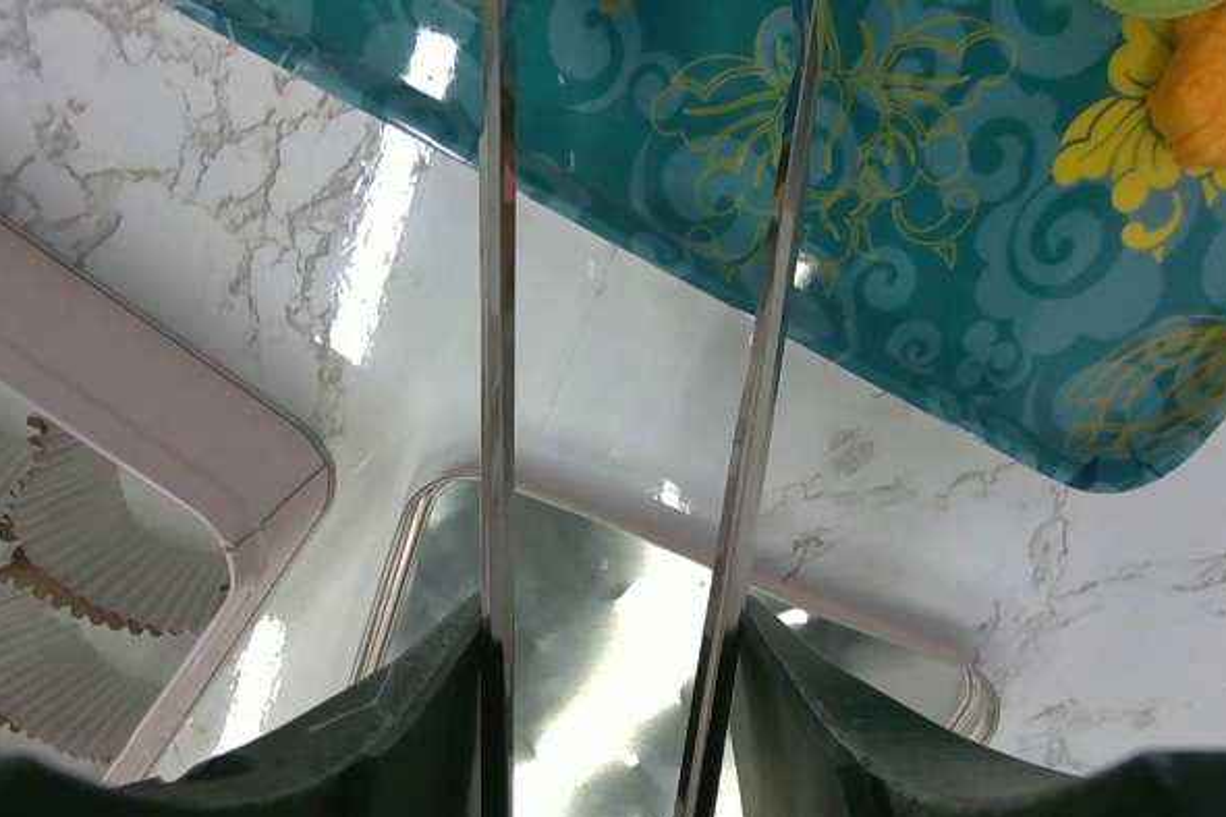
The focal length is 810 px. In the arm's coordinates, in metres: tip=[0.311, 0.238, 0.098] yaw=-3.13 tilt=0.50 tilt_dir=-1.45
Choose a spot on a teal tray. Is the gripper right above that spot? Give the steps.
Teal tray: pixel (1073, 295)
Going straight down, the gripper lands at: (630, 464)
Error right in the image ~ 0.112 m
Error up in the image ~ 0.048 m
Image right, in the arm's axes = (cos(yaw), sin(yaw)) = (cos(-3.13), sin(-3.13)) = (-1.000, -0.012)
Image up, in the arm's axes = (-sin(yaw), cos(yaw)) = (0.012, -1.000)
Move = error right * image right + error up * image up = 0.112 * (-1.000, -0.012) + 0.048 * (0.012, -1.000) = (-0.111, -0.049) m
New position = tip + move = (0.311, 0.238) + (-0.111, -0.049) = (0.200, 0.189) m
Distance to move = sqrt((-0.111)**2 + (-0.049)**2) = 0.121 m
Lined up (within 0.02 m)? 0.121 >= 0.02, so no
